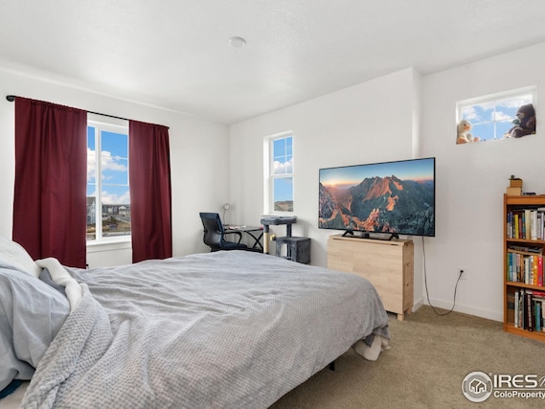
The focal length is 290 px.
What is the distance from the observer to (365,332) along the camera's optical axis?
1.84 metres

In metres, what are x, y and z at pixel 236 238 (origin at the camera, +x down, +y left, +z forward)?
(0.60, 0.64, 5.00)

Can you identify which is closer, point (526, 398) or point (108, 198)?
point (526, 398)

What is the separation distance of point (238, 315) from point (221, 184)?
156 inches

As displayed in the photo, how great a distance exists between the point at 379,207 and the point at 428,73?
1582 mm

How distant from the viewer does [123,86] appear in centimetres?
346

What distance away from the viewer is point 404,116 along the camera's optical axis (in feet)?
10.2

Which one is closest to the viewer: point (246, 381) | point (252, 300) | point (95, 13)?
point (246, 381)

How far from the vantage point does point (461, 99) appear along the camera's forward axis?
117 inches

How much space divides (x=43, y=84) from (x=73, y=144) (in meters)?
0.71

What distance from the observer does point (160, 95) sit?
12.4ft

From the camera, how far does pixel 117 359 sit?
3.27ft

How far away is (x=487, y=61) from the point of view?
9.28 ft

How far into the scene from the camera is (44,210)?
10.5 ft

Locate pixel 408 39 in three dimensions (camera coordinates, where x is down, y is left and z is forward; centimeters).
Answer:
(-144, -119, 250)

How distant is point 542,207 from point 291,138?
119 inches

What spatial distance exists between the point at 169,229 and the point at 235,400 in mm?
3404

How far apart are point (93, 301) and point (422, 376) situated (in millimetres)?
2015

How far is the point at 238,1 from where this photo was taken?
6.63 ft

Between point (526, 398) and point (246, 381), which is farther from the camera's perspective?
point (526, 398)

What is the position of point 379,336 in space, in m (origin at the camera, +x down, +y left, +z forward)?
(0.96, -0.78, 2.08)

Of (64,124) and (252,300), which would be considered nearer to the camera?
(252,300)

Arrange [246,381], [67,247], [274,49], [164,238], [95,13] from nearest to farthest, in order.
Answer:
1. [246,381]
2. [95,13]
3. [274,49]
4. [67,247]
5. [164,238]
